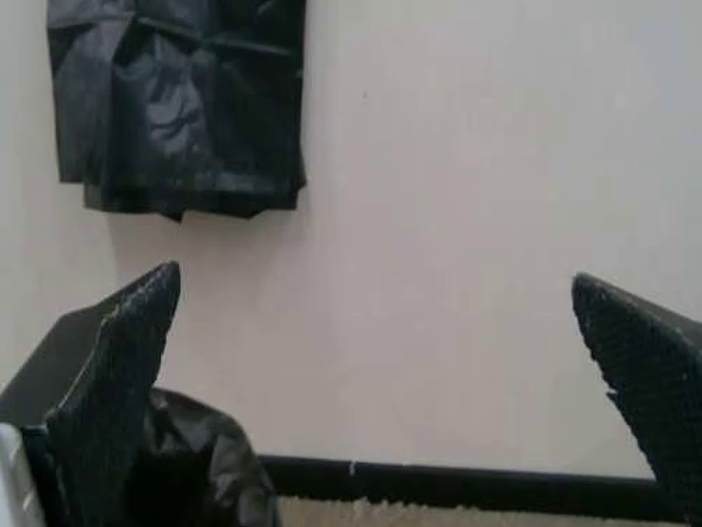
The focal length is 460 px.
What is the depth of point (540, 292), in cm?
58.9
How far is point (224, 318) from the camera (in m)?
0.63
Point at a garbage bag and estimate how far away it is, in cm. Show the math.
Location: (176, 30)
Edges: (53, 76), (301, 76)
Span in pixels = 301 - 53 = 248 px
Physical span: about 26.5 cm
Depth = focal length * physical span / span in pixels = 460 * 26.5 / 248 = 49.2 cm
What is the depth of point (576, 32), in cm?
50.3
